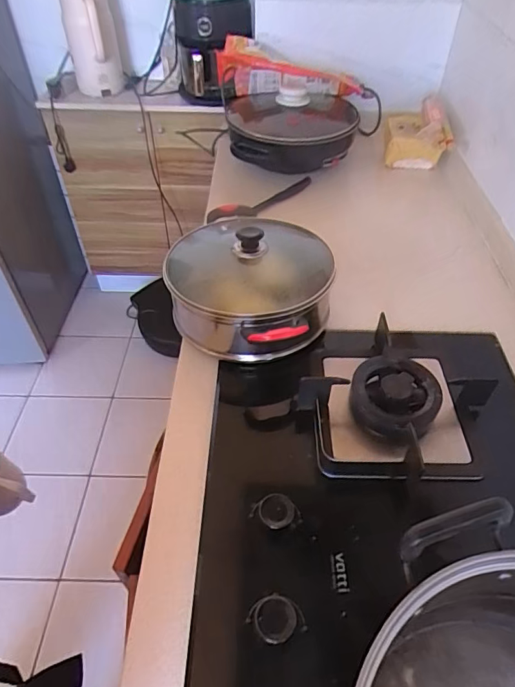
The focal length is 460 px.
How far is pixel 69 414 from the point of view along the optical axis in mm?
1659

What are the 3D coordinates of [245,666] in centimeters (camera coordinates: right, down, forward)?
(-2.2, 59.6, 85.1)

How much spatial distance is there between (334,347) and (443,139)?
63.3 cm

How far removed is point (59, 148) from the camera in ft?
5.455

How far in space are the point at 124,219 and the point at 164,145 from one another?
0.385 m

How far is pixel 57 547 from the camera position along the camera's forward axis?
129.2 cm

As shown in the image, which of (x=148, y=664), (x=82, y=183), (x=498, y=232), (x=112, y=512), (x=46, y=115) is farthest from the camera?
(x=82, y=183)

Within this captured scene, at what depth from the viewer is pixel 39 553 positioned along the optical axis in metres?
1.275

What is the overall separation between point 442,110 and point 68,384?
149.8 centimetres

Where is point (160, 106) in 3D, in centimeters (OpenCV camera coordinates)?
(-34.5, -84.3, 164.1)

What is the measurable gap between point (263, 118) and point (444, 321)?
0.669 meters

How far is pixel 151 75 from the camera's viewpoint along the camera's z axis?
1.802 m

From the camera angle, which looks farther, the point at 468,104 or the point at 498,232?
the point at 468,104

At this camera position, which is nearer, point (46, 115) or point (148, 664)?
point (148, 664)

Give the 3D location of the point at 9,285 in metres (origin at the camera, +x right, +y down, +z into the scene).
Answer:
(-0.830, -0.193, 1.544)

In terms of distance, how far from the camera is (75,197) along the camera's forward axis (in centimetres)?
183.7

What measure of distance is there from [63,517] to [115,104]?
1361mm

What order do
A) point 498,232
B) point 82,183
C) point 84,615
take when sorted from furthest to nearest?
point 82,183 → point 84,615 → point 498,232

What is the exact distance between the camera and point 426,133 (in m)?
1.049

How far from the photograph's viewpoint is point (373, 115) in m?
1.264

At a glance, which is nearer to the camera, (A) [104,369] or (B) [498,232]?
(B) [498,232]

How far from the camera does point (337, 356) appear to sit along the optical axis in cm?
71.2

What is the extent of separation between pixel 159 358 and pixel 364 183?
1.016 metres
